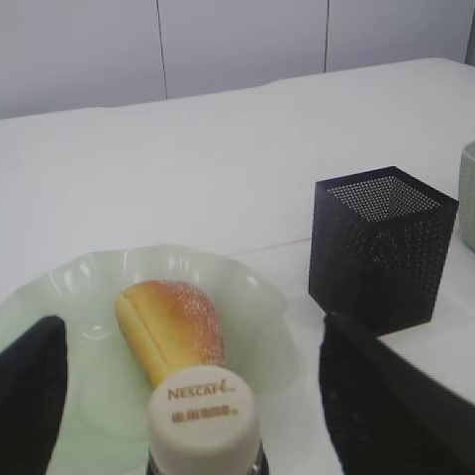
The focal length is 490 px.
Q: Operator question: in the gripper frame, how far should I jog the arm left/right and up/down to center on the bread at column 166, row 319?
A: Left 0.02 m, down 0.11 m.
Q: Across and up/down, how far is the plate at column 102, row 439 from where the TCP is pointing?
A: Left 0.06 m, down 0.17 m.
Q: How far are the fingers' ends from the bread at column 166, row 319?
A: About 0.21 m.
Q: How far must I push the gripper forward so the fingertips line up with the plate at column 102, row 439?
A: About 0.14 m.
